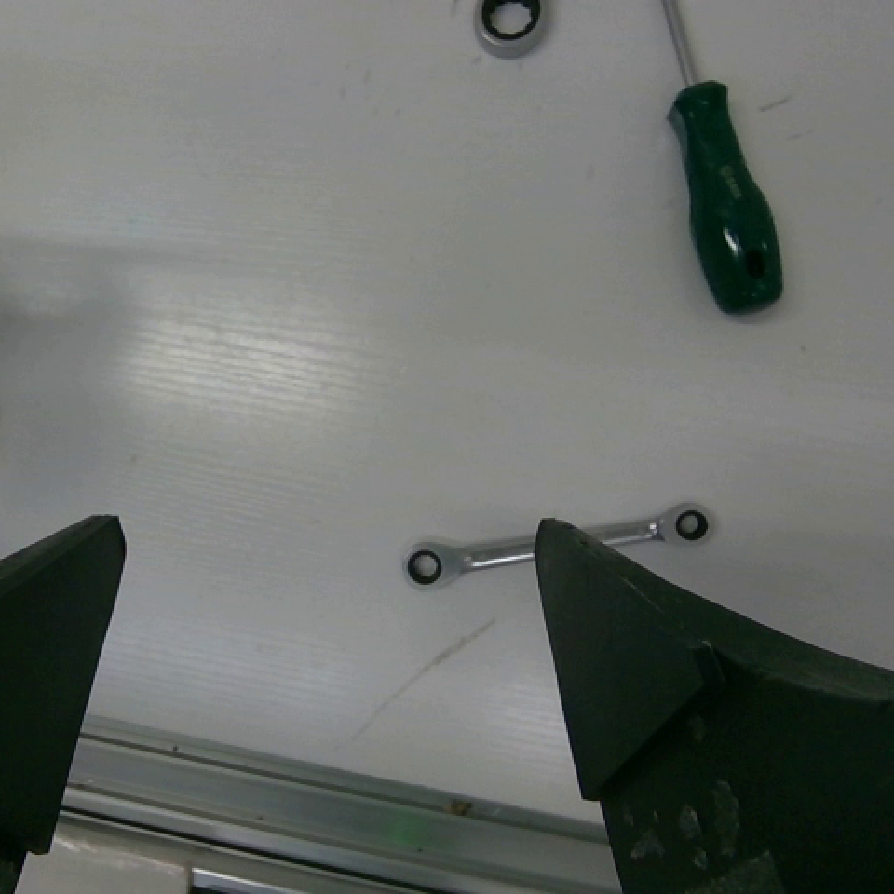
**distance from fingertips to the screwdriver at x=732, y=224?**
24.0 cm

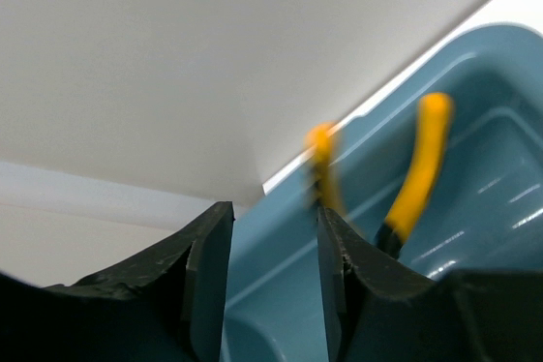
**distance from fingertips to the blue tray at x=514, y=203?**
14.2 cm

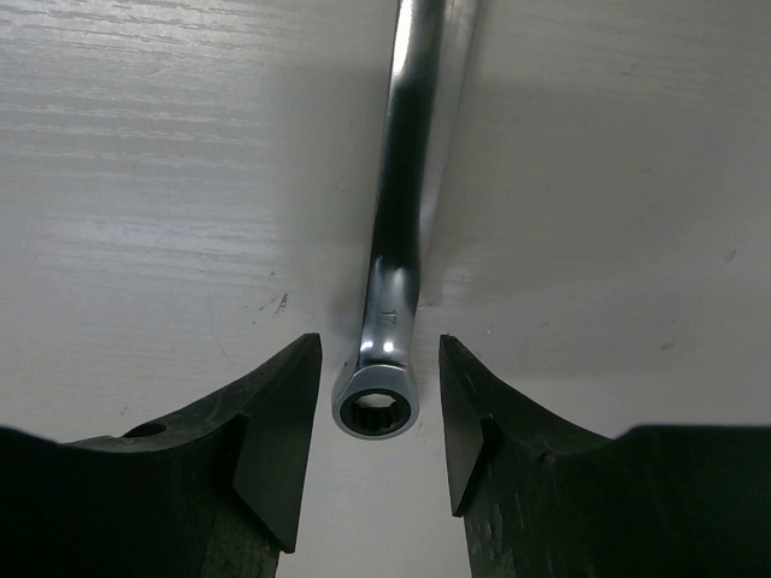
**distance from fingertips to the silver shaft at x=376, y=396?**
3.1 cm

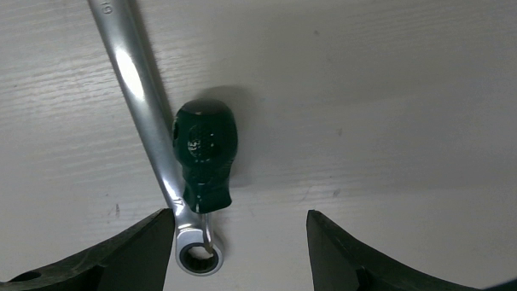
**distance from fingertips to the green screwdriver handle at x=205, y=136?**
4.2 cm

